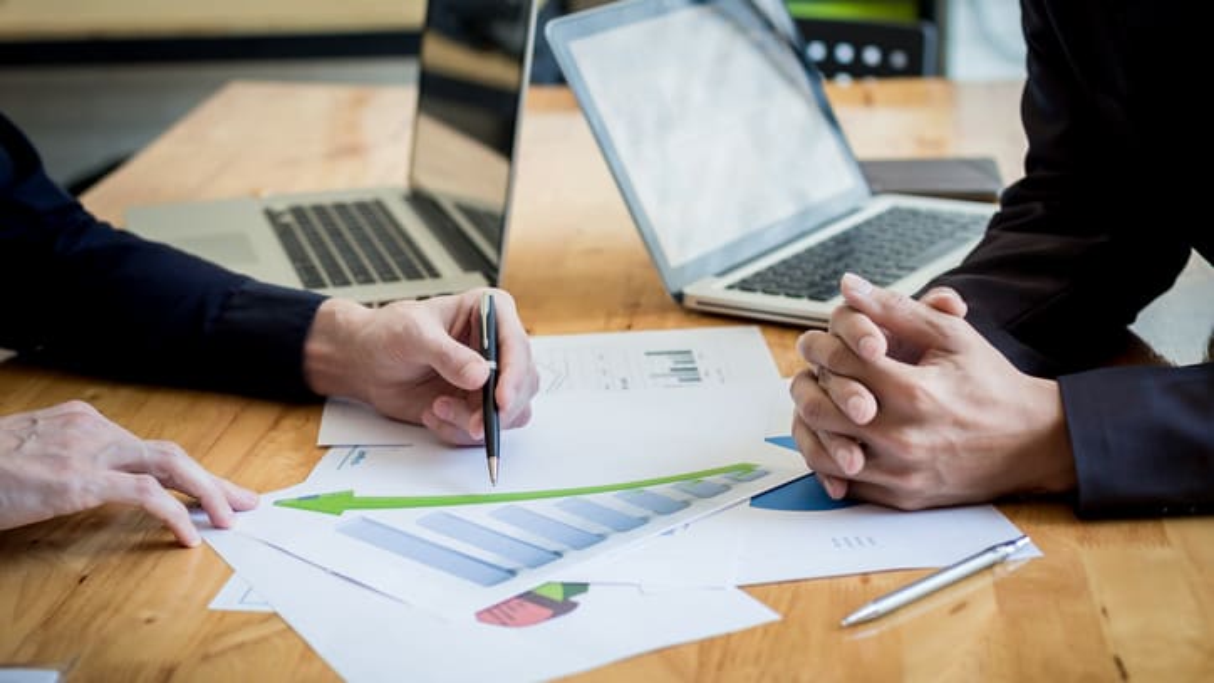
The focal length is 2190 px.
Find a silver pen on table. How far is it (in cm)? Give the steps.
Pixel: (936, 581)
Edges: (840, 623), (1027, 539)
Apparent size = √((1027 - 840)² + (623 - 539)²) = 205 px
Actual size ≈ 10.3 cm
Depth = focal length × actual size / apparent size = 2190 × 10.3 / 205 = 110.0 cm
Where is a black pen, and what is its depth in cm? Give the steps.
Pixel: (490, 385)
Edges: (488, 292), (495, 485)
Apparent size = √((495 - 488)² + (485 - 292)²) = 193 px
Actual size ≈ 11.3 cm
Depth = focal length × actual size / apparent size = 2190 × 11.3 / 193 = 128.2 cm
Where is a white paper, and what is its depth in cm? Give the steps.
Pixel: (473, 559)
Edges: (247, 534), (795, 474)
Apparent size = √((795 - 247)² + (534 - 474)²) = 551 px
Actual size ≈ 29.3 cm
Depth = focal length × actual size / apparent size = 2190 × 29.3 / 551 = 116.5 cm
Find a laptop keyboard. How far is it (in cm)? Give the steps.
Pixel: (867, 254)
Edges: (730, 287), (985, 217)
Apparent size = √((985 - 730)² + (287 - 217)²) = 264 px
Actual size ≈ 18.9 cm
Depth = focal length × actual size / apparent size = 2190 × 18.9 / 264 = 156.8 cm
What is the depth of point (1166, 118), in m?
1.33
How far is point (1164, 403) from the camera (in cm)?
118.4
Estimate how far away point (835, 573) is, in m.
1.13
